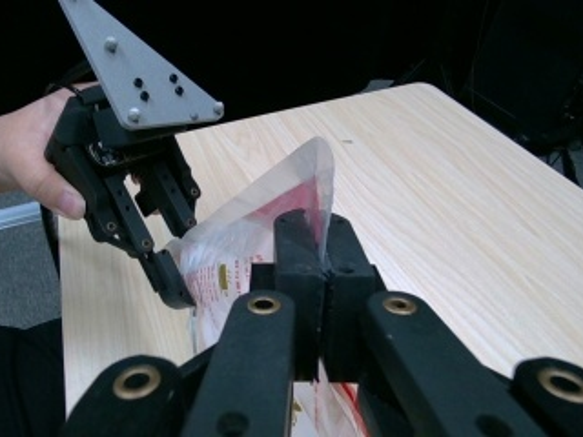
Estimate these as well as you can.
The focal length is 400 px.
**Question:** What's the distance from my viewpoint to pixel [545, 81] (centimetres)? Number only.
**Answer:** 137.3

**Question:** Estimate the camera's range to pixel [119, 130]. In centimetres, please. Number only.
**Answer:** 20.7

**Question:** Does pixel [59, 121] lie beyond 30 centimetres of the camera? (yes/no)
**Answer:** No

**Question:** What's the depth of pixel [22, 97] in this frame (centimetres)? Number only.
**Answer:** 102.7

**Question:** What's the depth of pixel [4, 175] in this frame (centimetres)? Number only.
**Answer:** 25.4

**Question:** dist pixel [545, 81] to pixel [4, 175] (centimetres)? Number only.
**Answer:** 159.9

